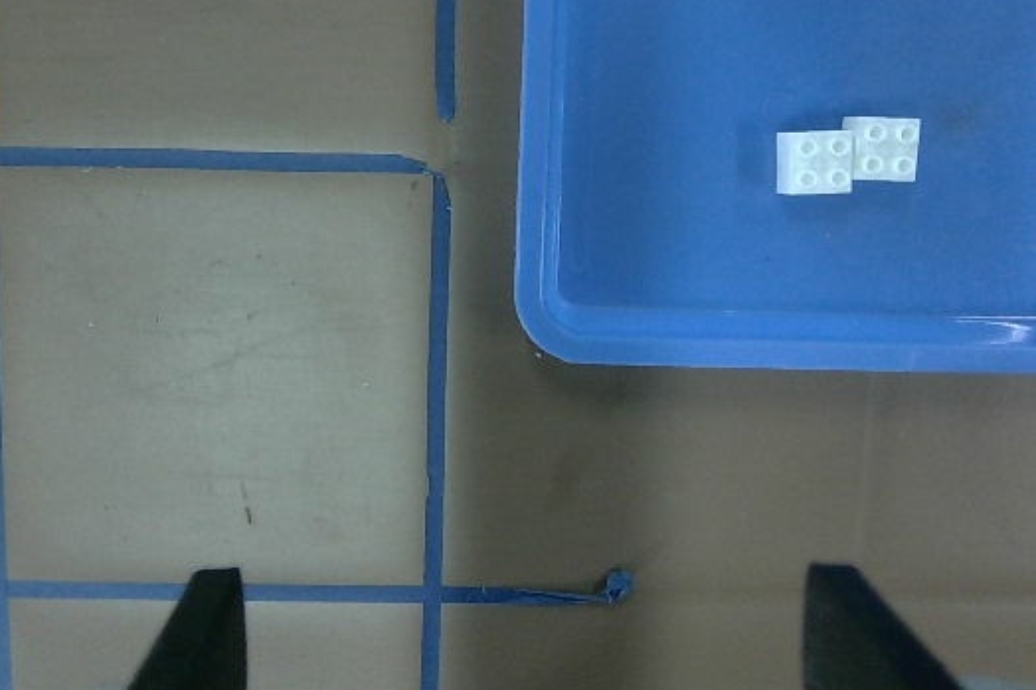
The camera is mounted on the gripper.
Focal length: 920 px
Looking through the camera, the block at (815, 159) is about 46.4 centimeters away.
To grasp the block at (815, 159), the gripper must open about 3.6 centimeters.
